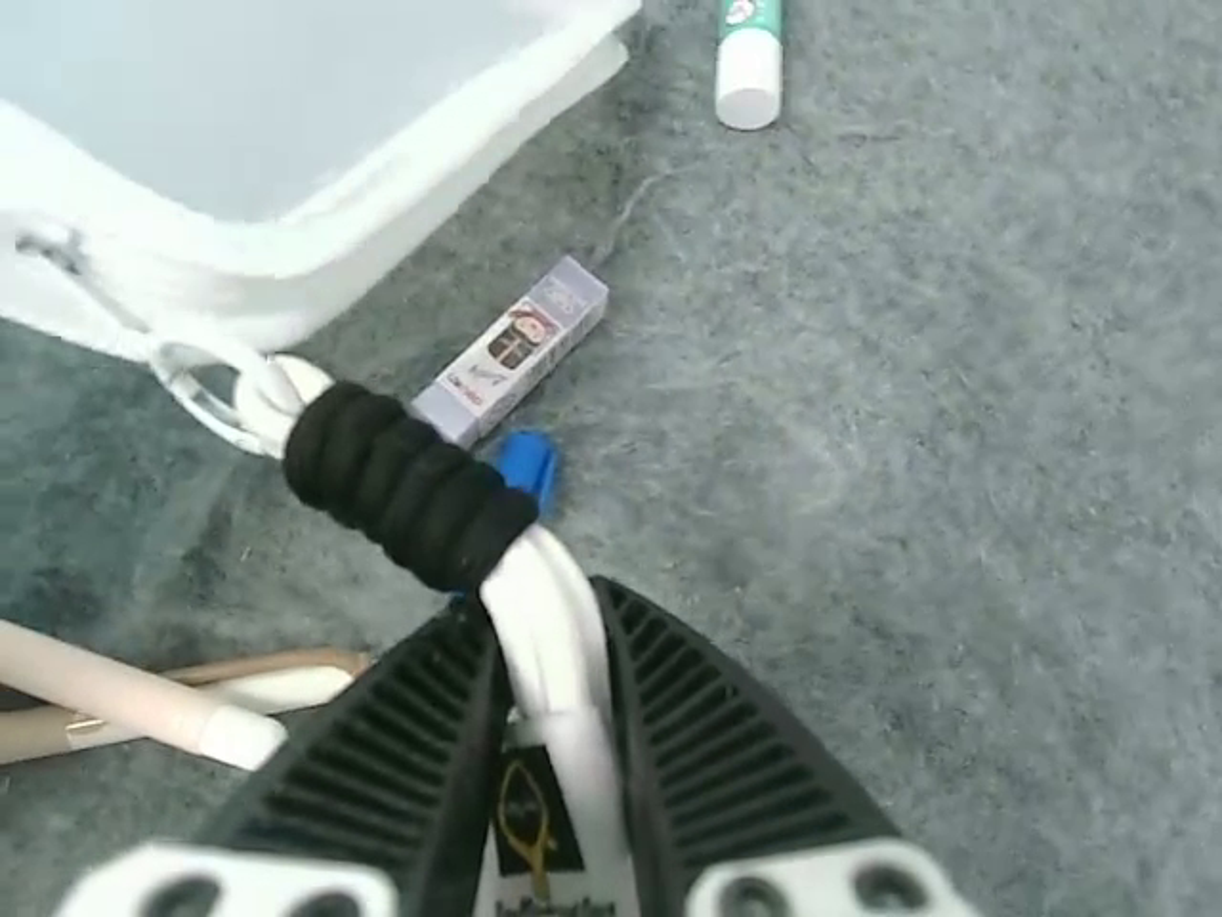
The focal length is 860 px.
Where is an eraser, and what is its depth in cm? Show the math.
Location: (482, 386)
Edges: (489, 328), (539, 378)
Size in pixels = sqrt((539 - 489)^2 + (378 - 328)^2) = 71 px
Physical size ≈ 1.9 cm
Distance = focal length * physical size / size in pixels = 860 * 1.9 / 71 = 23.0 cm
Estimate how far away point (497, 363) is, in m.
0.227
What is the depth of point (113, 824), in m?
0.199
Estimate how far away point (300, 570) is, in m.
0.222
